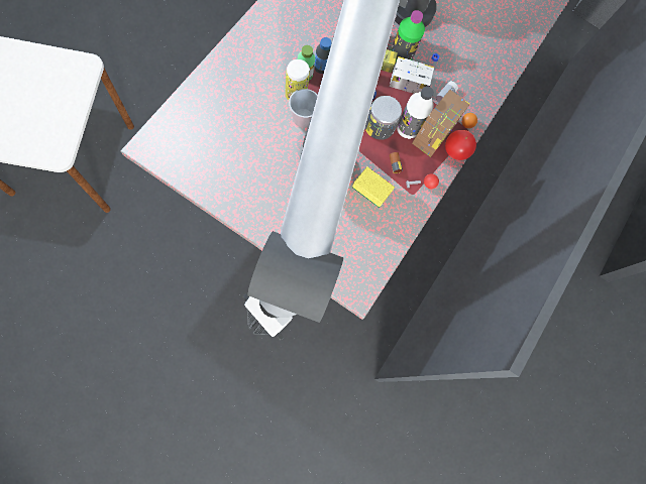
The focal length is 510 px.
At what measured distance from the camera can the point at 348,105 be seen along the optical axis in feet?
2.407

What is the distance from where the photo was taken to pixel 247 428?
6.286 feet

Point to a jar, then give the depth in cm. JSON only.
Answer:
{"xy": [296, 77], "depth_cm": 128.5}

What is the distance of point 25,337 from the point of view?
6.307ft

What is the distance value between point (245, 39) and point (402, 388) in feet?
4.541

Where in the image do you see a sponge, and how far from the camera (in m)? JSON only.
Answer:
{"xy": [372, 187], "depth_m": 1.318}

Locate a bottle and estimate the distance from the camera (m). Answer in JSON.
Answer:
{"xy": [416, 113], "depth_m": 1.287}

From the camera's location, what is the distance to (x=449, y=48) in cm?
150.3

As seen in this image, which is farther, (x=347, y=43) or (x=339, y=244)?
(x=339, y=244)

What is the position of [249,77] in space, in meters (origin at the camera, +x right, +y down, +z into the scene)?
(-0.201, -0.454, 1.411)

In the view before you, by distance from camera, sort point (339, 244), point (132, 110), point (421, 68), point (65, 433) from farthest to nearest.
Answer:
point (132, 110), point (65, 433), point (421, 68), point (339, 244)

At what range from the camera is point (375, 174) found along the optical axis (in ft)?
4.356

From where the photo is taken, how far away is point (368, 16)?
2.406ft

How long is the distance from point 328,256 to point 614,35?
1.747 metres

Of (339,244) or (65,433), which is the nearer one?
(339,244)

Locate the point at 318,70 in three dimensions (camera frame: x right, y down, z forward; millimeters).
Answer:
(-13, -478, 1424)

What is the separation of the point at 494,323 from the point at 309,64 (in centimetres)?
80.0

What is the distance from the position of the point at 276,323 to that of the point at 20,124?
51.67 inches

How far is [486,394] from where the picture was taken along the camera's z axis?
2.040 metres

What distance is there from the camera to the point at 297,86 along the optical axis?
1315 millimetres
